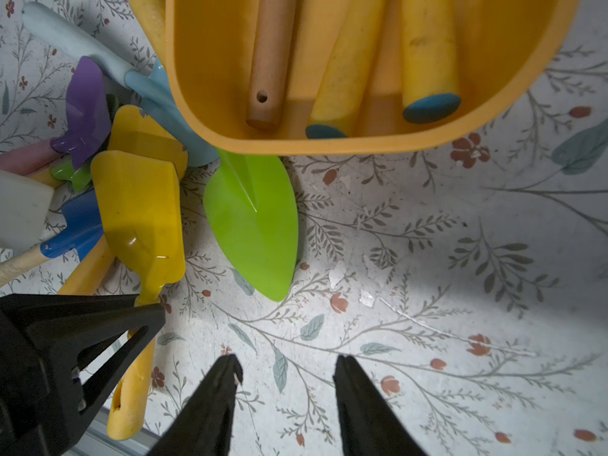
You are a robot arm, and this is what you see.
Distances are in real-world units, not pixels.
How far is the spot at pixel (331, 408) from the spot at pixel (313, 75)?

That's roughly 21.5 cm.

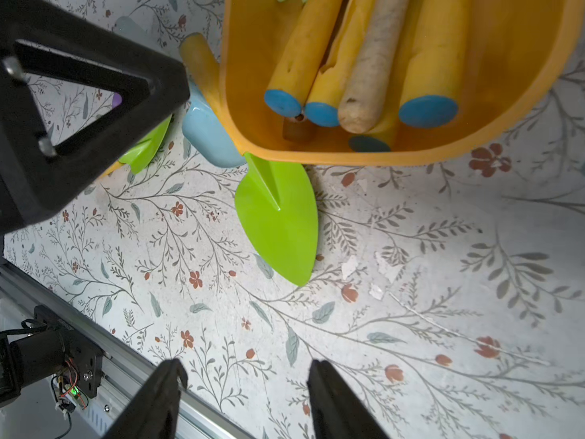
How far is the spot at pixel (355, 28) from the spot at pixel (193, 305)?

That's roughly 26.1 cm.

